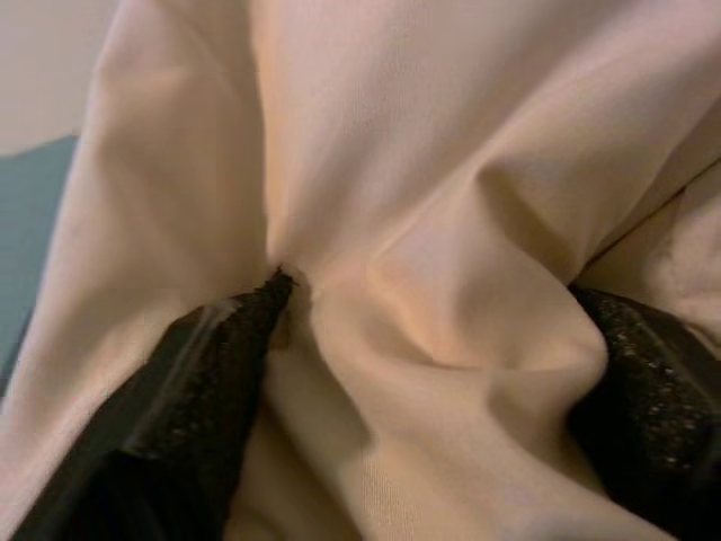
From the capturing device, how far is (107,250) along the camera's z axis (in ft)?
0.29

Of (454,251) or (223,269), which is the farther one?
(223,269)

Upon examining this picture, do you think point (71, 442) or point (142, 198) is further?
point (142, 198)

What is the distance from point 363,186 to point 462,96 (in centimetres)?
2.4

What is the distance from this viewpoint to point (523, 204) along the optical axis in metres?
0.08

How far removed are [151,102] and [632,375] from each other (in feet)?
0.36

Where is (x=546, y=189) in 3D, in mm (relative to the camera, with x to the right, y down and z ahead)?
(30, -12, 74)

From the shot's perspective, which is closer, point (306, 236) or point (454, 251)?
point (454, 251)

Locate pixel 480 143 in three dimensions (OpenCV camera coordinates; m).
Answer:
(0.021, -0.021, 0.079)

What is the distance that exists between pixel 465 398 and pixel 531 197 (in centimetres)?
3.5

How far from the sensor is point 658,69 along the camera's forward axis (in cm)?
6.8

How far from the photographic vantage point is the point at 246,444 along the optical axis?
0.271 feet

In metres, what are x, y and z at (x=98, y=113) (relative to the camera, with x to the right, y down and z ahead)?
(-0.056, -0.033, 0.097)

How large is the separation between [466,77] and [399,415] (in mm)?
58

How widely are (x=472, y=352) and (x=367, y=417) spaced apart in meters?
0.02

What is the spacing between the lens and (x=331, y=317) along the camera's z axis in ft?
0.29

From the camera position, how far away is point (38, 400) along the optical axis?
80mm

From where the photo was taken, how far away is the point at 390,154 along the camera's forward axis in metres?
0.09

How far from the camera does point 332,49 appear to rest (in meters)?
0.09

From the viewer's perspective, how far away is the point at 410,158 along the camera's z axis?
8.3cm

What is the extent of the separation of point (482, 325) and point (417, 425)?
0.02 m
